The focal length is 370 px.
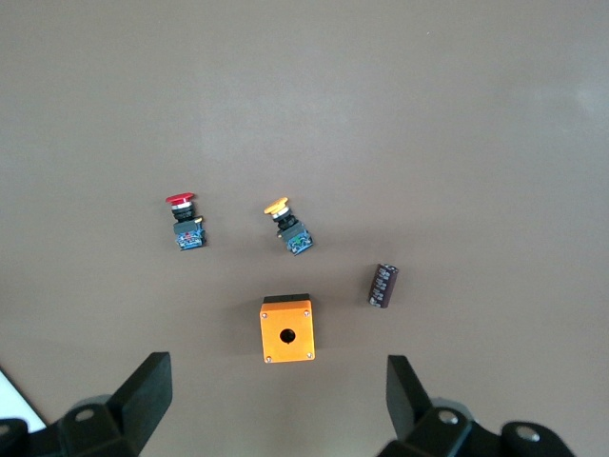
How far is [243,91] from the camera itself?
52.0cm

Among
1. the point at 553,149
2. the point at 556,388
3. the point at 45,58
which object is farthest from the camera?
the point at 556,388

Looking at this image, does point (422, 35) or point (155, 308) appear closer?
point (422, 35)

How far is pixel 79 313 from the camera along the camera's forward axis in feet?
1.863

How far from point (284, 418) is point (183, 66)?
22.28 inches

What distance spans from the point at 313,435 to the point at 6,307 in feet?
1.733

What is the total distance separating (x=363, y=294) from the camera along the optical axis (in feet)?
1.884

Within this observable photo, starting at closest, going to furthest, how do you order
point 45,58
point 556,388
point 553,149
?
point 45,58 < point 553,149 < point 556,388

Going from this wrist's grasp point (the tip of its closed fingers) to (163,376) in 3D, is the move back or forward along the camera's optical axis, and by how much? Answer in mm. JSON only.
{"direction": "back", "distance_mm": 20}

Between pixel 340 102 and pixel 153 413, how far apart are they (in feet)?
1.560

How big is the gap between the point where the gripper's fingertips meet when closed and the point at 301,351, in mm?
373

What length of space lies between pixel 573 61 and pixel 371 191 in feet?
1.122

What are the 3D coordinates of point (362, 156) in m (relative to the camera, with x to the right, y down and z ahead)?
(0.080, -0.107, 0.539)

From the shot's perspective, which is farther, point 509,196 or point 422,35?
point 509,196

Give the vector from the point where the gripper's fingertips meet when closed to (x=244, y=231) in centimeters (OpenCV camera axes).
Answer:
(-8.4, -5.7, 39.0)

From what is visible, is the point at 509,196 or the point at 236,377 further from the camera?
the point at 236,377

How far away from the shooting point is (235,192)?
0.544 metres

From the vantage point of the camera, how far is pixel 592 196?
557 mm

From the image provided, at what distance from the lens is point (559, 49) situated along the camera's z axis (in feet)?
1.706

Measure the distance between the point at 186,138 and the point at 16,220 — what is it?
0.283 meters

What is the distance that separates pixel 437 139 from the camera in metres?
0.537

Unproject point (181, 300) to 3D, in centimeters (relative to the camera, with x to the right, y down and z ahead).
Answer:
(-19.5, 10.9, 56.9)

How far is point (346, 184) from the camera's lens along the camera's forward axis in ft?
1.787

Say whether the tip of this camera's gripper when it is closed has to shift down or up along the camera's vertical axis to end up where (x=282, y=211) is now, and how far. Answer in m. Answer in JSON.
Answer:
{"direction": "up", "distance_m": 0.085}

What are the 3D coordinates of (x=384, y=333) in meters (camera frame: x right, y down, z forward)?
(0.124, 0.165, 0.586)

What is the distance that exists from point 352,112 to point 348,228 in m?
0.168

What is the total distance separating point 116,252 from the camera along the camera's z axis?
55.4cm
